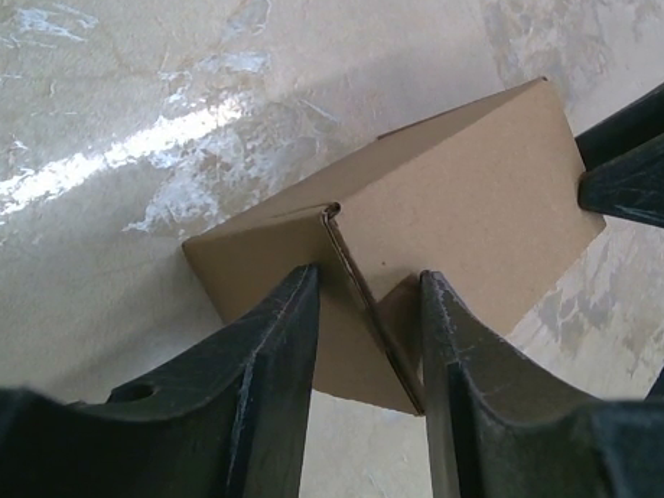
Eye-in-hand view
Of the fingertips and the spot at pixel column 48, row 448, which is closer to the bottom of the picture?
The spot at pixel column 48, row 448 is closer to the bottom edge than the fingertips.
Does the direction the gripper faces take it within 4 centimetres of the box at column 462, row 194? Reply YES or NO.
YES
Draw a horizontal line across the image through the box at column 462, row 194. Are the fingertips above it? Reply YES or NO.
NO.
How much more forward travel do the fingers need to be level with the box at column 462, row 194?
It's 2.6 centimetres.
